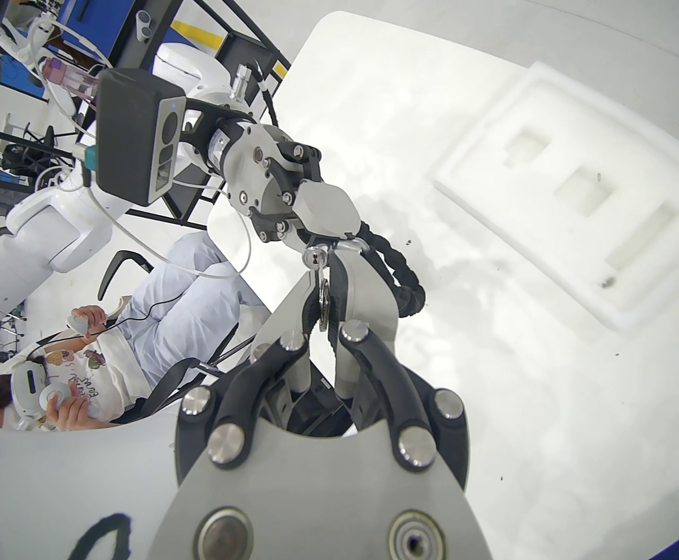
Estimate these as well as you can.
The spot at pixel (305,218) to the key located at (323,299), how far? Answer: about 7.1 cm
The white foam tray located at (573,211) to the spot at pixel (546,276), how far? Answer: about 9.1 cm
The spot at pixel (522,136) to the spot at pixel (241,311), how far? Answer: about 141.9 cm
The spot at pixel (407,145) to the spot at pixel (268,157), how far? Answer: about 33.4 cm
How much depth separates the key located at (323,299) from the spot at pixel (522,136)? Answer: about 21.5 cm
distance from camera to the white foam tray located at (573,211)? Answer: about 30.6 cm
